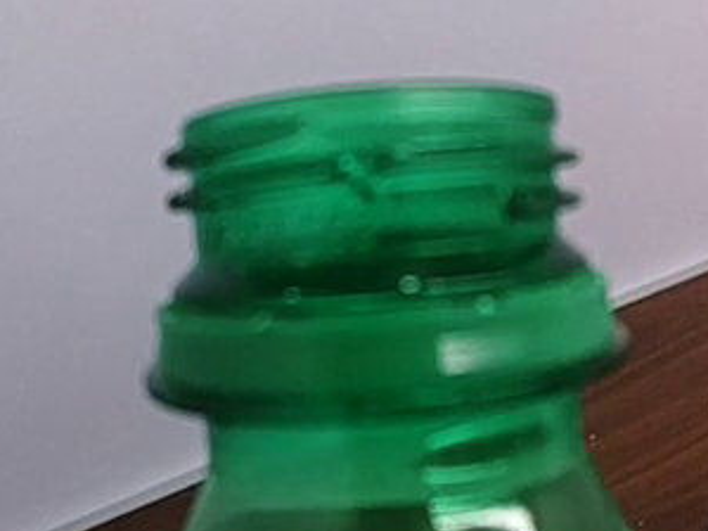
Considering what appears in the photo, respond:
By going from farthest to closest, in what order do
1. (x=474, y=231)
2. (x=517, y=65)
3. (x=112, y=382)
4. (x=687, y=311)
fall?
(x=687, y=311) > (x=517, y=65) > (x=112, y=382) > (x=474, y=231)

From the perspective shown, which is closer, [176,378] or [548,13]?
[176,378]

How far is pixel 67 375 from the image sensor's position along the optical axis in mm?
596

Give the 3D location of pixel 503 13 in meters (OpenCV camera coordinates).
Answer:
(0.119, -0.212, 0.637)

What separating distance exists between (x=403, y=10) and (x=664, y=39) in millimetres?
277

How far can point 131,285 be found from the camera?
596mm

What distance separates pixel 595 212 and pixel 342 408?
738 mm

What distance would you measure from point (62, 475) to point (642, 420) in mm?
487

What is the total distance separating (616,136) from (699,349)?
0.711 ft

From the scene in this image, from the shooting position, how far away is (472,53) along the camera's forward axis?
0.640 meters

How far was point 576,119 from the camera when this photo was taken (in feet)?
2.312

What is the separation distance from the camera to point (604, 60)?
693 millimetres

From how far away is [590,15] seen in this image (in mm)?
670

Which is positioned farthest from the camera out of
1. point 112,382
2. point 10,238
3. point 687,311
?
point 687,311

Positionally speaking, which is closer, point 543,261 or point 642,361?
point 543,261

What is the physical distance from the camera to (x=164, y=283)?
1.985 ft

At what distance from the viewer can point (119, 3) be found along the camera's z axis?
0.521 meters

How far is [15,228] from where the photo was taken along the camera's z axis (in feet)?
1.787

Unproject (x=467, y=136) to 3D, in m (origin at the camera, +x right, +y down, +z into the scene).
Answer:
(0.008, -0.009, 0.054)

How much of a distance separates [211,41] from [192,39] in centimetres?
1.4

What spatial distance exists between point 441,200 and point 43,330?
579 mm

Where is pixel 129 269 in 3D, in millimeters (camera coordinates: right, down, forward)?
(-170, 0, 590)
